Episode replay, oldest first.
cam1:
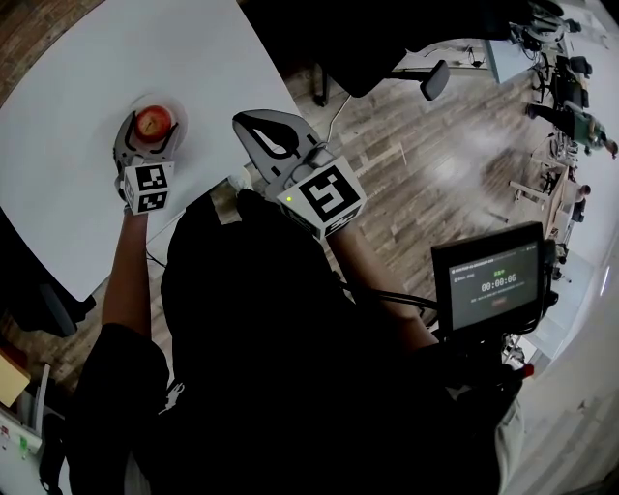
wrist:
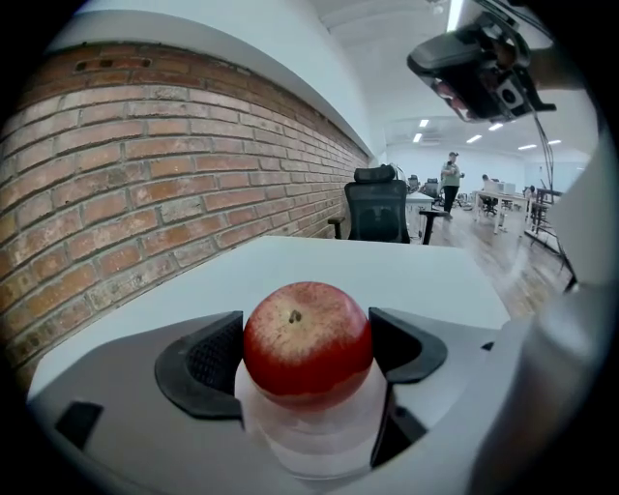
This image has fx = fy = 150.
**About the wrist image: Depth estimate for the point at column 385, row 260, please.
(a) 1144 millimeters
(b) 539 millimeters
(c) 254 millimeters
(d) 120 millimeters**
c

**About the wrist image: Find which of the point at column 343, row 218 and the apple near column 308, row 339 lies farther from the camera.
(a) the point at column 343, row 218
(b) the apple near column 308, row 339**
a

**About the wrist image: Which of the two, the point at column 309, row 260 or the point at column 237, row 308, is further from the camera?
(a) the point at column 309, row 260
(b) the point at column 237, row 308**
a

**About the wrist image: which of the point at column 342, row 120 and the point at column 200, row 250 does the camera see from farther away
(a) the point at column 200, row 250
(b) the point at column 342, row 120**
b

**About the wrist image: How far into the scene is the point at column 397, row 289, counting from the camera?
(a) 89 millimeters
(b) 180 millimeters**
b

